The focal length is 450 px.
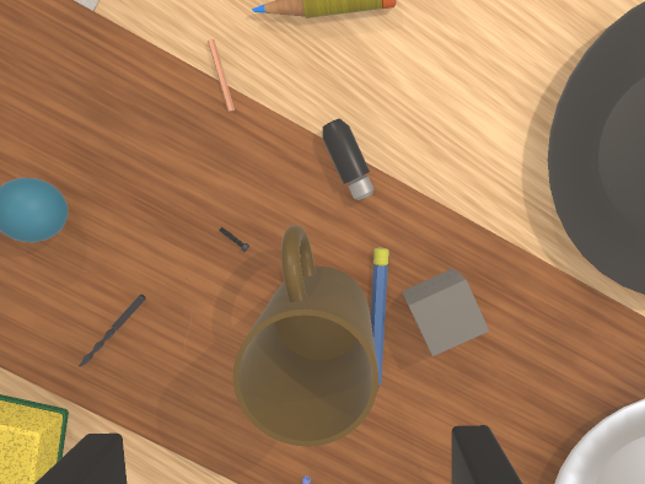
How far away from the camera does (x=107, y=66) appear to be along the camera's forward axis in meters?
0.313

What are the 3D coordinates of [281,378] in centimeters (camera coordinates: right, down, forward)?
(-2.5, 8.7, 28.3)

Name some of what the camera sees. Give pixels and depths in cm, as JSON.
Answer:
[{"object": "mug", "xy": [308, 355], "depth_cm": 32.9}, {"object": "bolt", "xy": [235, 240], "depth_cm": 32.0}, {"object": "plug", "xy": [348, 157], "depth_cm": 29.1}, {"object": "block", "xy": [445, 311], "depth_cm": 28.4}, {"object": "pencil", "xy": [379, 304], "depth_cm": 31.5}]

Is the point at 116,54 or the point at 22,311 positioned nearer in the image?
the point at 116,54

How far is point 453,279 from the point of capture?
0.292m

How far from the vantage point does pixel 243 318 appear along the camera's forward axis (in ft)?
1.090

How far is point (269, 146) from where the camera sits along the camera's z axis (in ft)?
1.028

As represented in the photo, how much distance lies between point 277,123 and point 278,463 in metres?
0.257

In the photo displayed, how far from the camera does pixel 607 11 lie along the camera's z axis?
0.288m

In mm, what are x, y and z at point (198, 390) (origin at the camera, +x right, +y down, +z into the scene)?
(-94, 112, 343)

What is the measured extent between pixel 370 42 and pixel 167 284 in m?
0.222

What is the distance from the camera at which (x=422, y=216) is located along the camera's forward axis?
0.314 meters

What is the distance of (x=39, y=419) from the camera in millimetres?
334

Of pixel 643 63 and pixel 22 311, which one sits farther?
pixel 22 311

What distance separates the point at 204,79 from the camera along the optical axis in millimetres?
310

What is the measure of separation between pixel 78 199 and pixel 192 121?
100mm

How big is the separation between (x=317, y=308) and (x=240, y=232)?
12.4cm
